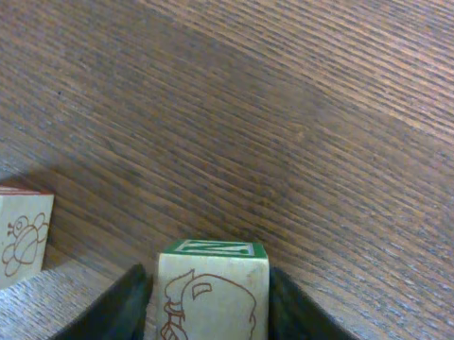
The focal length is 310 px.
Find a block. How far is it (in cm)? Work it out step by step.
Location: (212, 272)
Edges: (156, 289), (268, 289)
Size in the image = 268 − 156 = 112 px
True size ≈ 2.9 cm
Distance from the camera = focal length × true size / size in the image = 310 × 2.9 / 112 = 8.0 cm
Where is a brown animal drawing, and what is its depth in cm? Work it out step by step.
Location: (195, 293)
Edges: (165, 304), (255, 304)
Size in the image = 255 − 165 = 90 px
True size ≈ 2.4 cm
Distance from the camera = focal length × true size / size in the image = 310 × 2.4 / 90 = 8.3 cm
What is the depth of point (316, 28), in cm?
11.4
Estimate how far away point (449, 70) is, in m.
0.11
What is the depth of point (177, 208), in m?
0.11
